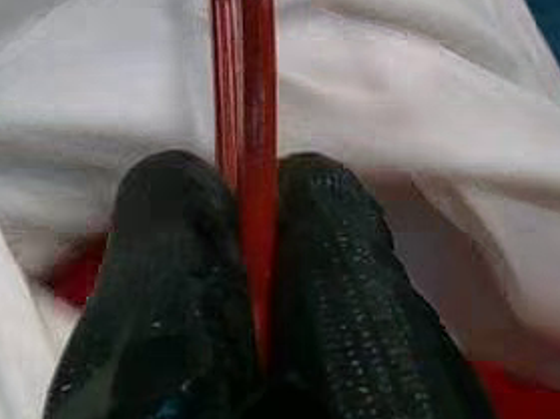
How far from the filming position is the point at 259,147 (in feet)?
0.282

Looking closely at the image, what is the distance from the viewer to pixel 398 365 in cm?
6.4

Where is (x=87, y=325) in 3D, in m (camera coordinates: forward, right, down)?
(0.067, -0.016, 0.010)

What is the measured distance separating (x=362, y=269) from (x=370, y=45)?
0.131 metres

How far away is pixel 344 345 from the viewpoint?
0.212 ft

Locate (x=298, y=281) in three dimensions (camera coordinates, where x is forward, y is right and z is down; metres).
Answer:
(0.072, 0.001, 0.006)

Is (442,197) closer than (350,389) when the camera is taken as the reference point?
No

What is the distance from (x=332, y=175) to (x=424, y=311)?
0.021 m

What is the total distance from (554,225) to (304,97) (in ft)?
0.196

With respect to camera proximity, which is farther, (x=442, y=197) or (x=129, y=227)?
(x=442, y=197)

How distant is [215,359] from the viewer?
0.061 meters

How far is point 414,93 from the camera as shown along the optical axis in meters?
0.184

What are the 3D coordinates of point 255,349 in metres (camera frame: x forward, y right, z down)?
(0.069, -0.002, 0.012)

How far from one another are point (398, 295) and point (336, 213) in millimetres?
12

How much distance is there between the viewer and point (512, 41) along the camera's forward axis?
8.44 inches

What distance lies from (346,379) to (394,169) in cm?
11.3

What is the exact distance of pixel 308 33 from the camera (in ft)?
0.633

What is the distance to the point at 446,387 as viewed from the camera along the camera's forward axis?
64mm

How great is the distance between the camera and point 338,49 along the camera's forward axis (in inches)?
7.52
